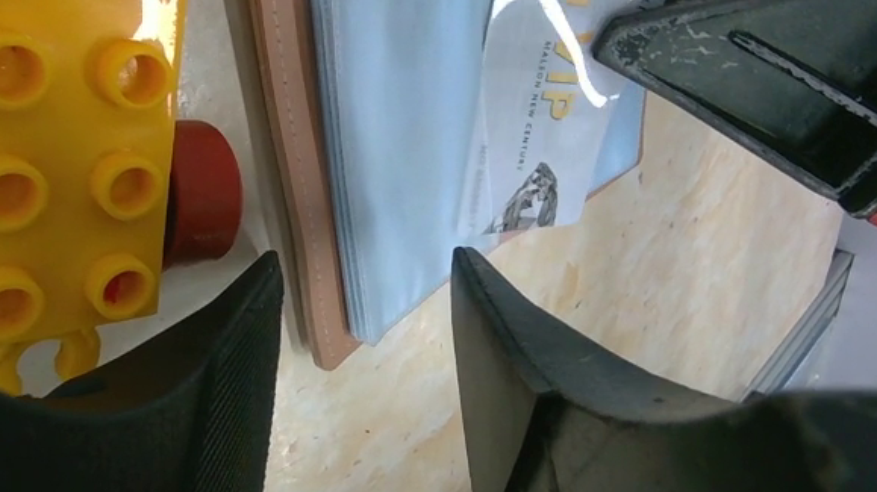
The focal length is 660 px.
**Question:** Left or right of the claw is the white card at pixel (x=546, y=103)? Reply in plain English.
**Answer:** To grasp the white card at pixel (x=546, y=103), the jaws have to slide right.

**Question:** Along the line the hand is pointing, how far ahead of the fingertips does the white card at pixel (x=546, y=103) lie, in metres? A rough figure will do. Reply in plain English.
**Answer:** The approach-axis offset between the TCP and the white card at pixel (x=546, y=103) is 0.06 m.

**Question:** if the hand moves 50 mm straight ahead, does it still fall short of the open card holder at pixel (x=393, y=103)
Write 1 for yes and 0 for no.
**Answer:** 0

